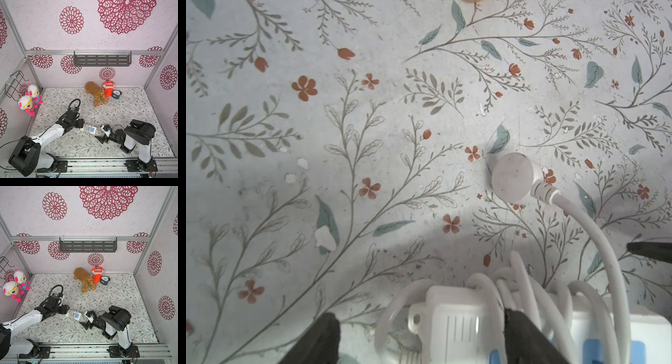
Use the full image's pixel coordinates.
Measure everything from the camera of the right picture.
the plug seen at x=512, y=180 approach depth from fingertips (inches): 4
required lateral move for the plug seen at x=512, y=180: right
measured fingertip distance to the power strip seen at x=462, y=350 (inches): 2
